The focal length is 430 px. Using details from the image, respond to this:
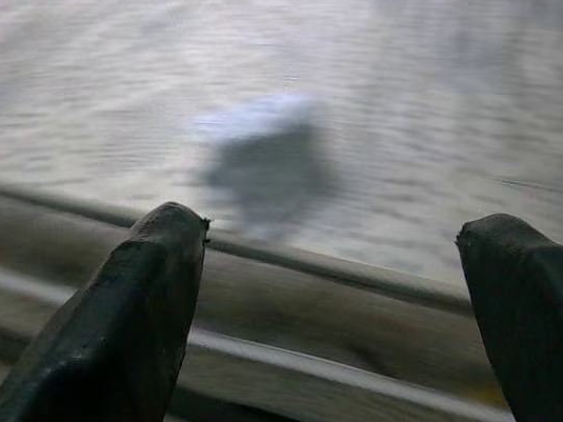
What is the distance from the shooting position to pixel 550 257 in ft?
0.231

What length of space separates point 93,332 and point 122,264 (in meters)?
0.013

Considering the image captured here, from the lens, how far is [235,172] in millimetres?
230

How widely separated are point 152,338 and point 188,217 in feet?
0.110

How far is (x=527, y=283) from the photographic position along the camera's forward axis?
0.231 feet

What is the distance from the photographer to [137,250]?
7.3 cm

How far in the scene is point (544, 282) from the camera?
0.219 ft

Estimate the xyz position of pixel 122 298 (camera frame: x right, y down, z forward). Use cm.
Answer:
(-2.3, 1.3, 6.3)

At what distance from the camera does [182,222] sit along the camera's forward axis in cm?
9.2

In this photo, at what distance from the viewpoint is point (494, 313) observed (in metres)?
0.085

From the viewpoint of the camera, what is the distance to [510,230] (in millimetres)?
85

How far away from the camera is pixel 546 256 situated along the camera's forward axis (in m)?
0.071

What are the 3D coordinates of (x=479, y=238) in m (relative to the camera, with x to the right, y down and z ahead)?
(0.043, 0.006, 0.092)

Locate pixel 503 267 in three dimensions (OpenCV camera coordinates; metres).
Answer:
(0.042, 0.011, 0.079)
